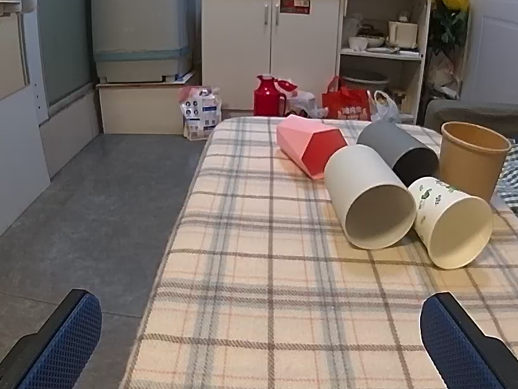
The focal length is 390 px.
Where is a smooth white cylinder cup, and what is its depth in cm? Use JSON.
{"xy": [374, 208], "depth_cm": 35.1}
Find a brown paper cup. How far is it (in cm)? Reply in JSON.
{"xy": [473, 153], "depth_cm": 37.4}
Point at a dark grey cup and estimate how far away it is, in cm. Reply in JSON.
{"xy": [402, 151], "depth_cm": 41.1}
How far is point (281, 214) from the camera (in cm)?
40.9
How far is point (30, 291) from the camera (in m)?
0.953
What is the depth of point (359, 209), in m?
0.347
